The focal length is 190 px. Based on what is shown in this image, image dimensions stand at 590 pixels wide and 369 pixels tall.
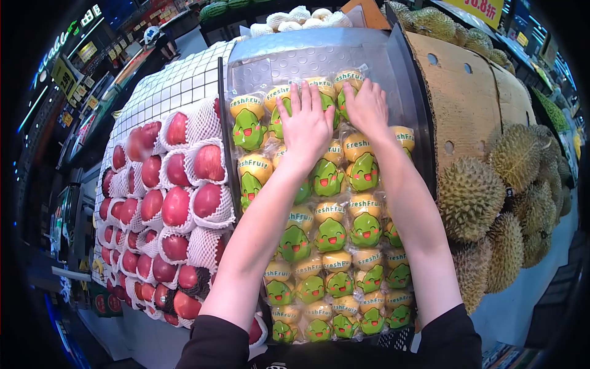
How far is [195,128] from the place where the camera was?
1.105 ft

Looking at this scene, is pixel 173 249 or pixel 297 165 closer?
pixel 297 165

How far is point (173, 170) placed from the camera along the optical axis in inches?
13.72

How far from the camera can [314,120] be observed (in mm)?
322

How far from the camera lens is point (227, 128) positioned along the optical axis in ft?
1.153

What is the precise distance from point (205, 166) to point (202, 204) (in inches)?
2.97

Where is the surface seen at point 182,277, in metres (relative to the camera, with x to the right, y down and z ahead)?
(-0.290, 0.213, 0.345)

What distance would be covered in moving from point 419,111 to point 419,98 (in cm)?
2.7

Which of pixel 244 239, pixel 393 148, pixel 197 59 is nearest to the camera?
pixel 244 239

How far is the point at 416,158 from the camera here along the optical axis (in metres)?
0.341

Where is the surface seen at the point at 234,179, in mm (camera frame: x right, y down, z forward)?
(-143, -18, 370)

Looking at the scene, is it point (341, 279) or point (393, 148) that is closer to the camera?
point (393, 148)

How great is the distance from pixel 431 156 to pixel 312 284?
373 mm

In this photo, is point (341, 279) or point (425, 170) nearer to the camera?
point (425, 170)

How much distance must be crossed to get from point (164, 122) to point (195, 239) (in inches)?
11.43

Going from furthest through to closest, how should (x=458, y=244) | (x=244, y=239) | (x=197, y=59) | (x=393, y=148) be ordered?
(x=197, y=59) → (x=458, y=244) → (x=393, y=148) → (x=244, y=239)

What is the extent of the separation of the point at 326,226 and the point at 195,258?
28.9 cm

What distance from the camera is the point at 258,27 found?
475mm

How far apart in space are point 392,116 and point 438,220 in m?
0.272

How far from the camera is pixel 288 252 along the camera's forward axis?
1.257 ft

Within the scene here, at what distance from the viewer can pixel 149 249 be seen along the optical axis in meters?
0.361

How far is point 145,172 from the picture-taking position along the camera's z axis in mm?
352

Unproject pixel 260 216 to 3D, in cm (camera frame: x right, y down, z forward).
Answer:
(-6.2, 4.1, 26.4)
